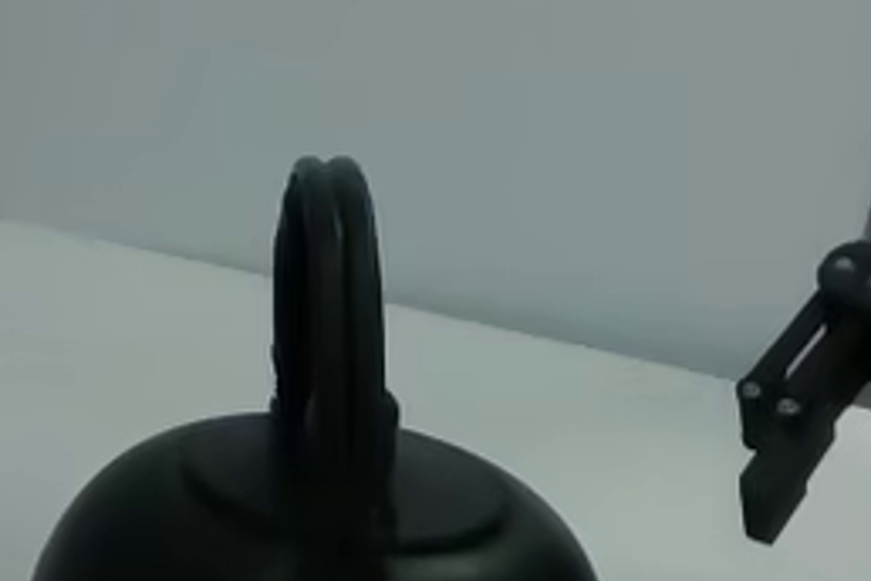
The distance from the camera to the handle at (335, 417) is 40.4 cm.
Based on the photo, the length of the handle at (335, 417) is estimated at 8.3 cm.
